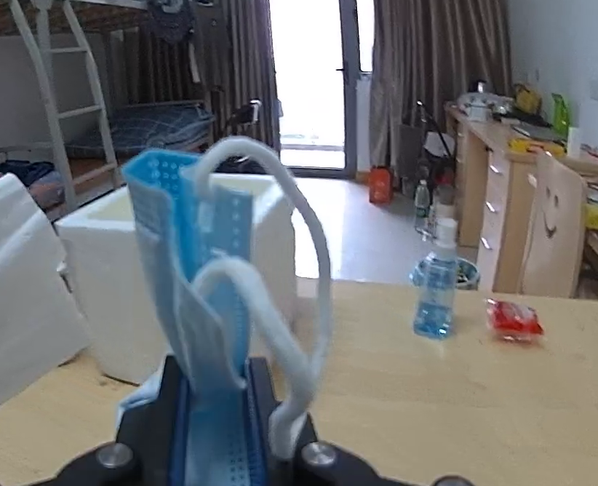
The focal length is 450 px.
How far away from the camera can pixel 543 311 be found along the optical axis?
20.12 inches

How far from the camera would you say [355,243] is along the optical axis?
2.599 metres

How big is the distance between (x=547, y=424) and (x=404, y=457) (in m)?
0.146

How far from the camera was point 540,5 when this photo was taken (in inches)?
86.31

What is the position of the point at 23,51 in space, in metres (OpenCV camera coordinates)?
(-1.897, -1.415, 2.530)

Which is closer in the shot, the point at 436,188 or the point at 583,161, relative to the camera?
the point at 583,161

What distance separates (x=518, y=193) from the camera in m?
1.517

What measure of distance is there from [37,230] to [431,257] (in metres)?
0.372

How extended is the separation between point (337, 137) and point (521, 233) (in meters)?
2.466

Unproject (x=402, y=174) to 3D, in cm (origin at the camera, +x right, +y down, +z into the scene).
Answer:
(80.2, -51.4, 333.3)

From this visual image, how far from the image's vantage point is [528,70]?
2636 mm

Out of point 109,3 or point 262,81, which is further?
point 262,81

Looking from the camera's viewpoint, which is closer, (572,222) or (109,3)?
(572,222)

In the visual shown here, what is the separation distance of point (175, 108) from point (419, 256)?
2299 mm

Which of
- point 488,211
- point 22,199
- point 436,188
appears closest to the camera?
point 22,199

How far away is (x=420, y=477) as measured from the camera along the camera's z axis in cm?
29.5

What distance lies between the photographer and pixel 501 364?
41.9 cm

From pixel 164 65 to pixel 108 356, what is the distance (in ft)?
12.452

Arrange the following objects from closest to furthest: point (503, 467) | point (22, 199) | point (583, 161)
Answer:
point (22, 199), point (503, 467), point (583, 161)

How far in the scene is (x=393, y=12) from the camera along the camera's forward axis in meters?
3.126

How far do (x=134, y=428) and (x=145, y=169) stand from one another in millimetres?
55

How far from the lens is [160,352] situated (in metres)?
0.357

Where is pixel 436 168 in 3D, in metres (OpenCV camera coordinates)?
(0.940, -0.496, 2.887)
